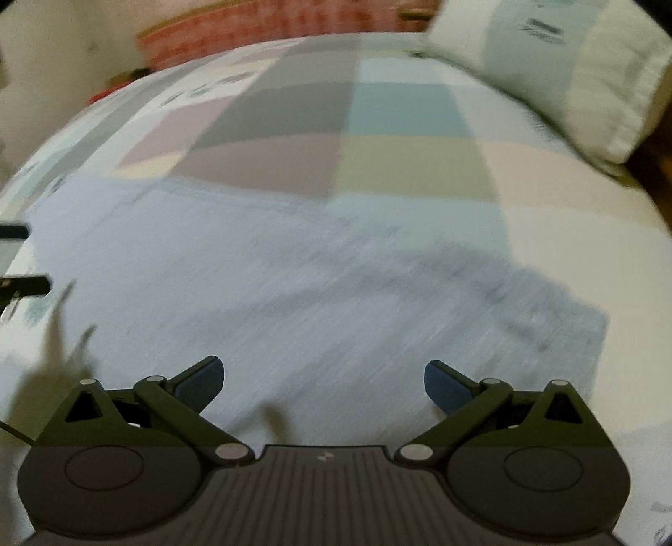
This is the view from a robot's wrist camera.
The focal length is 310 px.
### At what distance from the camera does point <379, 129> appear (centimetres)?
Maybe 29.9 cm.

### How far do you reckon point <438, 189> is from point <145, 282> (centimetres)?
I'd say 24.4 cm.

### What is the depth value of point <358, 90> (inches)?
Depth: 14.7 in.

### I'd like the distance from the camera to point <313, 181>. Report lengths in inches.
It's 9.8 in away.

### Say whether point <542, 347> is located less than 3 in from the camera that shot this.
no

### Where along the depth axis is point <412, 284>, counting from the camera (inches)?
Roughly 7.5 in.

